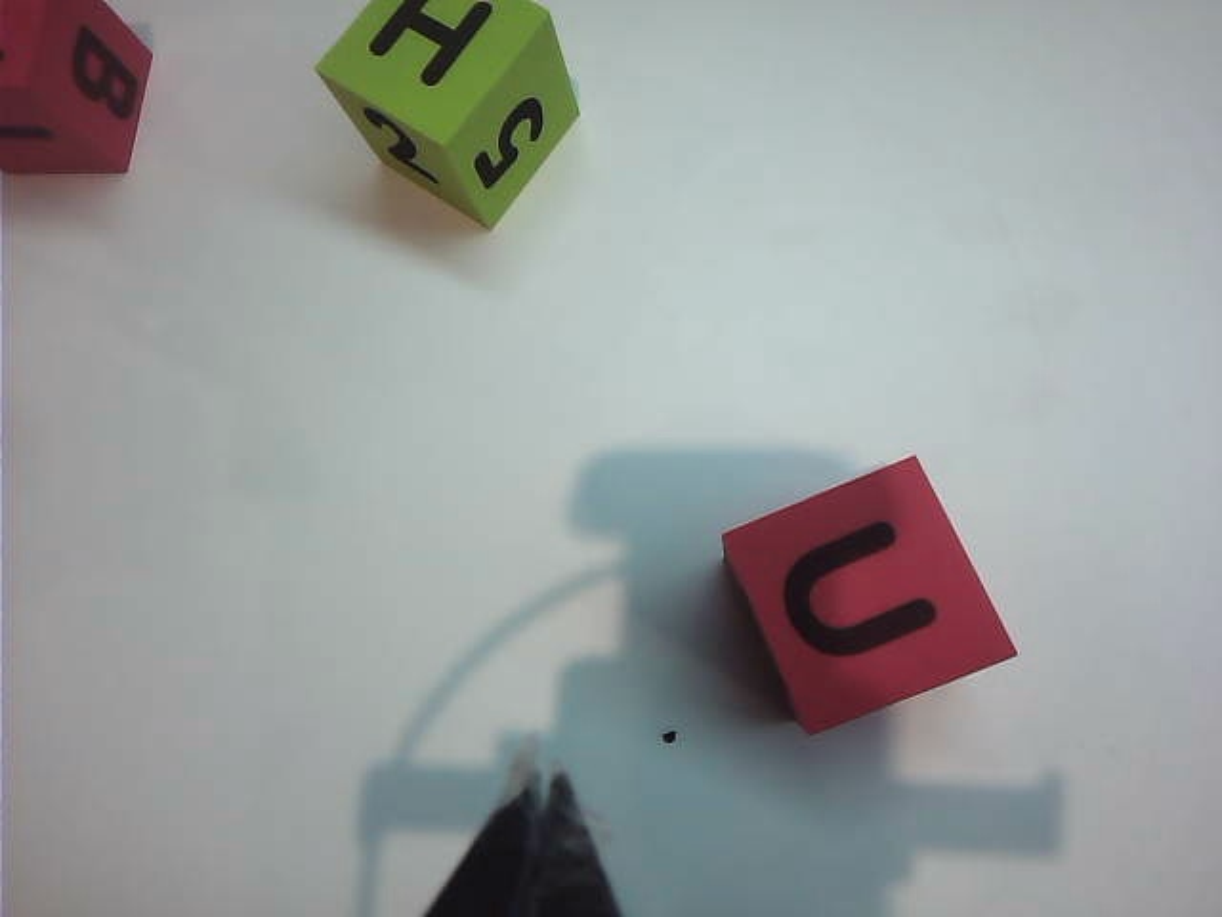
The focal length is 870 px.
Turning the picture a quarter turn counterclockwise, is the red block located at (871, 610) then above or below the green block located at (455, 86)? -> above
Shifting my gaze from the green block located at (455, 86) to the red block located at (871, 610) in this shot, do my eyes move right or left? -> right
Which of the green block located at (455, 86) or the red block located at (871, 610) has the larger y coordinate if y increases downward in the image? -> the red block
